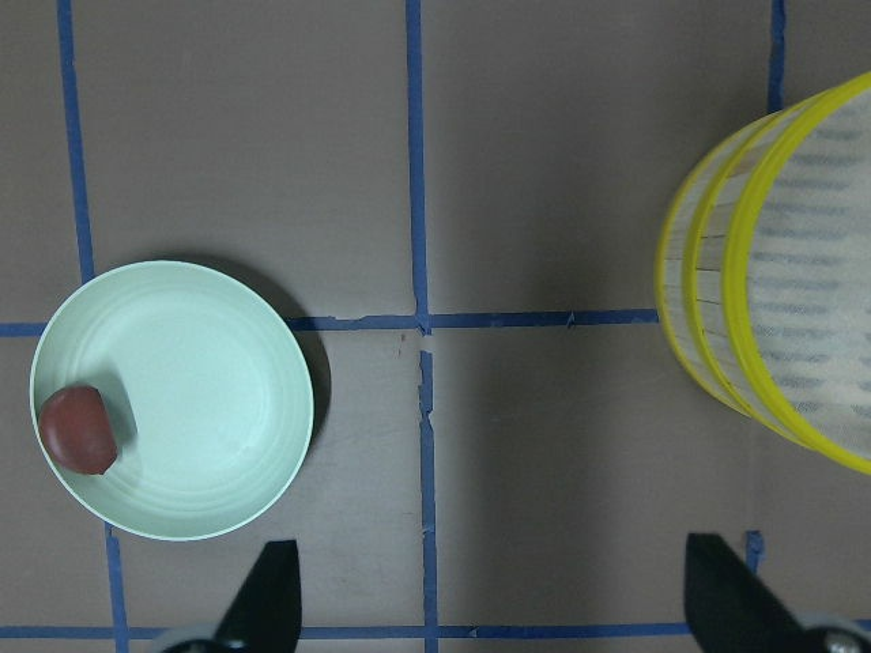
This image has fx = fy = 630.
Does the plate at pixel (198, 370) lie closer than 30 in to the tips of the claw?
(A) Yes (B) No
(A) Yes
